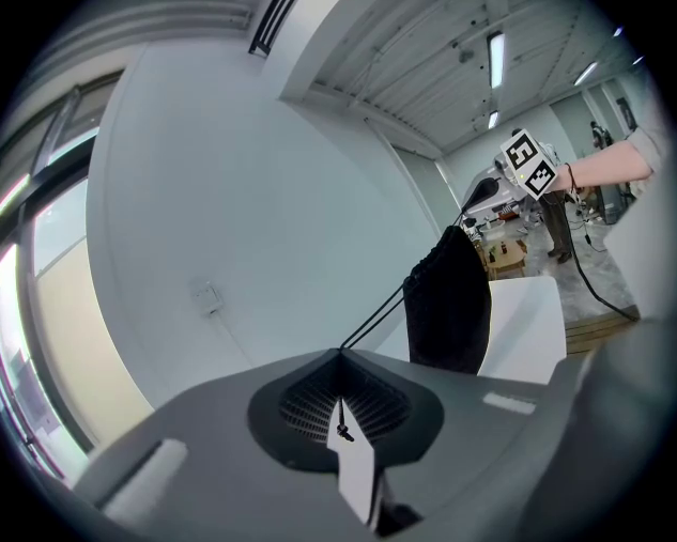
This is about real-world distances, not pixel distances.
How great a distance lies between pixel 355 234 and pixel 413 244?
66.3cm

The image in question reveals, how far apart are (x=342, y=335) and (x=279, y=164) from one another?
92.9 centimetres

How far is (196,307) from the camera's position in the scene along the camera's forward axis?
43.3cm

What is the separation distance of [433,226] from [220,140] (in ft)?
6.708

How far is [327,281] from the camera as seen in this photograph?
747mm

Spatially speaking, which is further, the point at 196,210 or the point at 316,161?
the point at 316,161

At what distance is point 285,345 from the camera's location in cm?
57.6

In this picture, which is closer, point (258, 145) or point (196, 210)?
point (196, 210)

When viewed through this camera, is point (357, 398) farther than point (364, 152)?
No

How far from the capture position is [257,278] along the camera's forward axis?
57.6 centimetres

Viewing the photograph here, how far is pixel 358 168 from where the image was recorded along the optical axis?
1.108 meters

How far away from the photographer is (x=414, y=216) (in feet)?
4.770

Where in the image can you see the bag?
(449, 302)

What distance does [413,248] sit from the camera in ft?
4.199

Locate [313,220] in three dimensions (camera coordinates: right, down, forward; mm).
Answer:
(-123, -252, 774)

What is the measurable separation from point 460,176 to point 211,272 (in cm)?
588.6

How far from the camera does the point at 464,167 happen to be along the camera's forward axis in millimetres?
3490

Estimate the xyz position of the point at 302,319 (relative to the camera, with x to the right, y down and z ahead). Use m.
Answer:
(-0.150, 0.199, 0.639)
